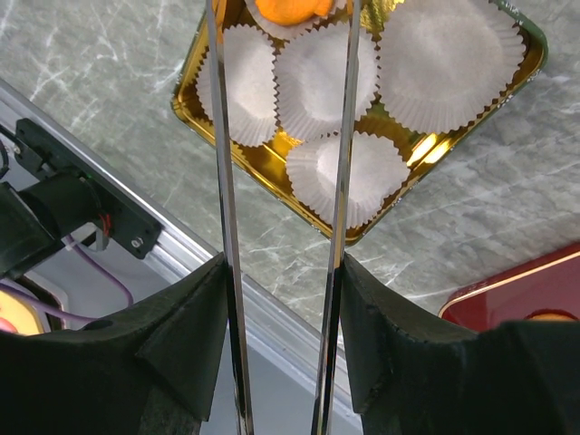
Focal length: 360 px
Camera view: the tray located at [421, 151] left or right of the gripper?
Right
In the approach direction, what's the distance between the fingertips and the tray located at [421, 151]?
~10.4 centimetres
